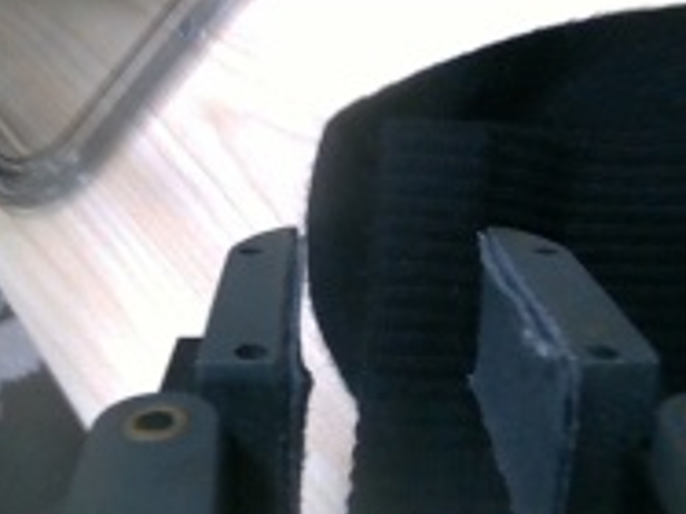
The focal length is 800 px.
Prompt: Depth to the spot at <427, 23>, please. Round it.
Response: 17 cm

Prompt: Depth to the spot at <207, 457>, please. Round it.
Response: 6 cm

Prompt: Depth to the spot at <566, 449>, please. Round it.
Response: 7 cm

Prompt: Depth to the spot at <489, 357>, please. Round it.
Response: 9 cm

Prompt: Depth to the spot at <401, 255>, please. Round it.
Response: 11 cm

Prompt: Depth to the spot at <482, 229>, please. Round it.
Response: 11 cm

